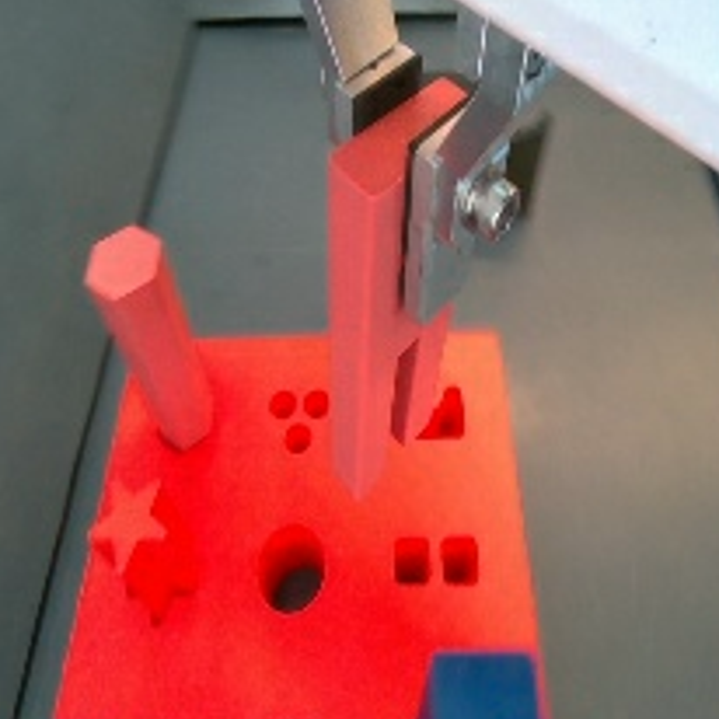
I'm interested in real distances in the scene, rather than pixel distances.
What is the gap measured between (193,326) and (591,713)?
1.069 ft

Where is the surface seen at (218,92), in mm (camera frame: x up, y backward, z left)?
(199, -546, 140)

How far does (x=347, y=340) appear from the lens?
0.484 feet

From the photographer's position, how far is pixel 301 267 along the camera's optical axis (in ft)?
1.45

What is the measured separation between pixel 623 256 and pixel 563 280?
5.5 centimetres

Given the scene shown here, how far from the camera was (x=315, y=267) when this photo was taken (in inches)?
17.34

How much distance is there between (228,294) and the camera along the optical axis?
430 mm

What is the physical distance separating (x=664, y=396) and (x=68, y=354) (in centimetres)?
41.6

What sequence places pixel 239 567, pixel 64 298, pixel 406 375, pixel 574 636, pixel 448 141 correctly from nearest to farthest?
pixel 448 141, pixel 406 375, pixel 239 567, pixel 574 636, pixel 64 298

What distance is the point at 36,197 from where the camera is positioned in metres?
0.39

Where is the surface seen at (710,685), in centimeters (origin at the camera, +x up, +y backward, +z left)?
(-13.5, -29.5, -19.4)

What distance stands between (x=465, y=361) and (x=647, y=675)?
0.546 ft

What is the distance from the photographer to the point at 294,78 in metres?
0.55

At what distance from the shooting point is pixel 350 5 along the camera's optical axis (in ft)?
0.41

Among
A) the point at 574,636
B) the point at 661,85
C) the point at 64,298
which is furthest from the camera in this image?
the point at 64,298

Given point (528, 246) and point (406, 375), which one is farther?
point (528, 246)

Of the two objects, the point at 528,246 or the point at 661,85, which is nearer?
the point at 661,85

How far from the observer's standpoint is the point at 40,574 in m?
0.33

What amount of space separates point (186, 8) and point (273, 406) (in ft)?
1.39

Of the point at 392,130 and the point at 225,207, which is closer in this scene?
the point at 392,130

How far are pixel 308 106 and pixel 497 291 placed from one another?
23.8 cm

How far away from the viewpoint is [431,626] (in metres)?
0.27

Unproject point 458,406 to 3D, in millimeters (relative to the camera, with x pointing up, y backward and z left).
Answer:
(-21, -328, -60)
